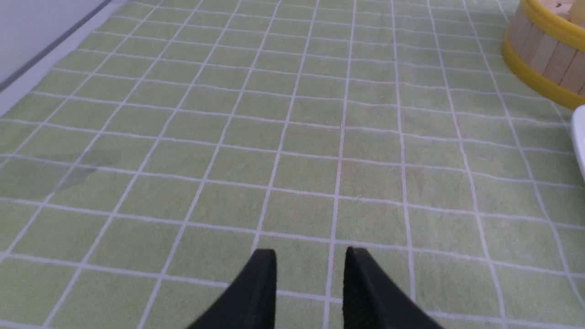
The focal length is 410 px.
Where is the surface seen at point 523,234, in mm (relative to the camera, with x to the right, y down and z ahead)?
(151, 43, 273)

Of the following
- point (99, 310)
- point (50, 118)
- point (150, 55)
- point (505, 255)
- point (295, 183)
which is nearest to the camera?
point (99, 310)

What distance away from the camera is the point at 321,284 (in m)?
0.241

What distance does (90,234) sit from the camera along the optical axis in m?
0.261

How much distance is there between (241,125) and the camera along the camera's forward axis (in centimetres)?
34.8

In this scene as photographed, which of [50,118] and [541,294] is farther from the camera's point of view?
[50,118]

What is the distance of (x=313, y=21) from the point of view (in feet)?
1.640

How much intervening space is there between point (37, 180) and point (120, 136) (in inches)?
2.63

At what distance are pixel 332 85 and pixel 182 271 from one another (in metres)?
0.232

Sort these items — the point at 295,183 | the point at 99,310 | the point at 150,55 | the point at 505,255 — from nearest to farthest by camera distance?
the point at 99,310, the point at 505,255, the point at 295,183, the point at 150,55

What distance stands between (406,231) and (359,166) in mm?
66

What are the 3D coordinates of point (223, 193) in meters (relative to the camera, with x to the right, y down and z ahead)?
(-0.050, 0.017, 0.291)

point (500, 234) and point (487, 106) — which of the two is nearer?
point (500, 234)

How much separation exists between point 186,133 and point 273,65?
5.19 inches

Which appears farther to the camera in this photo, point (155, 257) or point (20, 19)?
point (20, 19)

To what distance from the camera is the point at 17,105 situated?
0.357 meters

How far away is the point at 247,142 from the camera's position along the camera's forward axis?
33.1 centimetres

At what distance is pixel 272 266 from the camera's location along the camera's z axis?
4.06 inches

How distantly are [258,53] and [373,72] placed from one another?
12.2 centimetres

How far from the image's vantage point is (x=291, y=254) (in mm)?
256

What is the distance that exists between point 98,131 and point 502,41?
17.24 inches

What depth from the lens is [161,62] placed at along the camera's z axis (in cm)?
41.8

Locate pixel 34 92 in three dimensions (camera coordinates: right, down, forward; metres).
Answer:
(-0.234, -0.070, 0.372)
